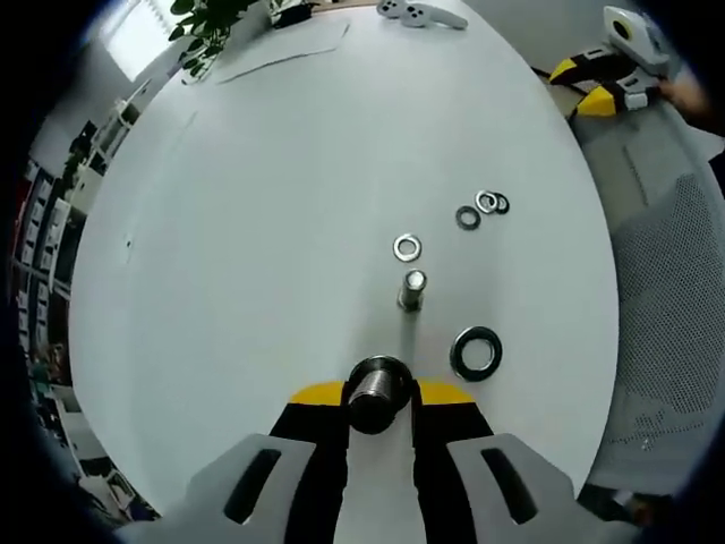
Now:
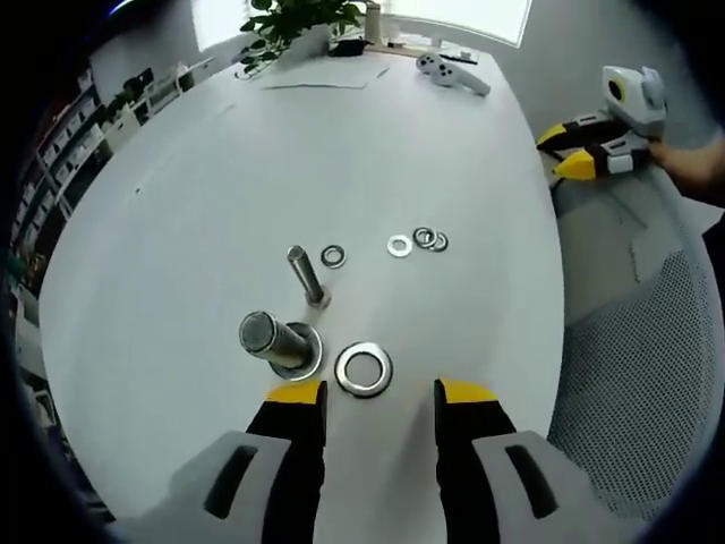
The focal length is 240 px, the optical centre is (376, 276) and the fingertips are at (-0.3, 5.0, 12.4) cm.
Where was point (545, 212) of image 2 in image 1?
[570, 148]
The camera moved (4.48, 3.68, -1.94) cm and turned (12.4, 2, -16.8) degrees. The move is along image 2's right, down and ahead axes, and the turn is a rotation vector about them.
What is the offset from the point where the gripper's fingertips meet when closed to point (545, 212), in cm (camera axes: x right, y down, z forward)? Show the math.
In image 1: (570, 148)
Lens distortion: too large to triangulate
Estimated depth ≈ 21.6 cm
Right of the camera ≈ 19.2 cm
Down from the camera ≈ -7.2 cm
From the fingertips = (right, down, depth) − fingertips = (19.2, -7.2, 21.6) − (-0.3, 5.0, 12.4) = (19.5, -12.2, 9.2) cm
Is that point where the fingertips would close? no
